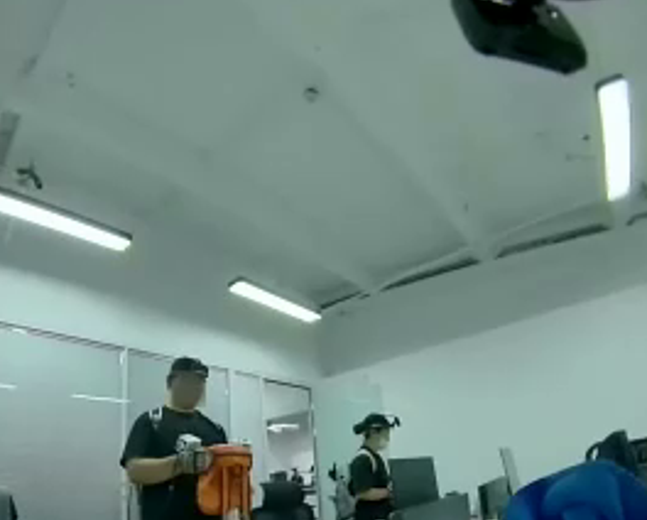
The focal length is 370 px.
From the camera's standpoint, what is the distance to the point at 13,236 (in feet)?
7.765

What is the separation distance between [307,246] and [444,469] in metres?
2.544

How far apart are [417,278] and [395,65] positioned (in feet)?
8.513

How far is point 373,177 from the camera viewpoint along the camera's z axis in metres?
3.158

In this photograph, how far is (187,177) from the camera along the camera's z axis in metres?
2.706

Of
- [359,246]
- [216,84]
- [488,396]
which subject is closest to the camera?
[216,84]

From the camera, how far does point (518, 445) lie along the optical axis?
290.5cm

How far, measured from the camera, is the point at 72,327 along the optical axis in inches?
95.07

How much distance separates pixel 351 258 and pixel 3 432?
3.541 metres

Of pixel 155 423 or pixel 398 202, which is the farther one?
pixel 398 202

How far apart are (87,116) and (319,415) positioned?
3.755 m

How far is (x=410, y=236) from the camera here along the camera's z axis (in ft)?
12.592

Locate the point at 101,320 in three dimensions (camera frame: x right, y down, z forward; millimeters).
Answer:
(-1763, 387, 2631)

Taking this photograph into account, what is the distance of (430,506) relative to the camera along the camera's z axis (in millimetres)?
1156

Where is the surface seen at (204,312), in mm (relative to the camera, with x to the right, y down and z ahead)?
(-1160, 479, 3505)

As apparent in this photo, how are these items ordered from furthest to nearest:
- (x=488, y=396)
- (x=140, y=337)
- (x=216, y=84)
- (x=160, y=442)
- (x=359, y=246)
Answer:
1. (x=359, y=246)
2. (x=488, y=396)
3. (x=140, y=337)
4. (x=216, y=84)
5. (x=160, y=442)

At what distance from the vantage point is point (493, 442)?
303.8 cm

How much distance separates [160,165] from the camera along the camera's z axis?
256.2 centimetres

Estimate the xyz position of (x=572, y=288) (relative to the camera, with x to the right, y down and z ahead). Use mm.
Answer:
(2372, 128, 3341)

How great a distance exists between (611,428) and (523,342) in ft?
3.653

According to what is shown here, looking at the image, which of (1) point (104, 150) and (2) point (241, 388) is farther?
(2) point (241, 388)

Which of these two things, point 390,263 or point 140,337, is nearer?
point 140,337

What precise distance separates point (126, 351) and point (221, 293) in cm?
130.1
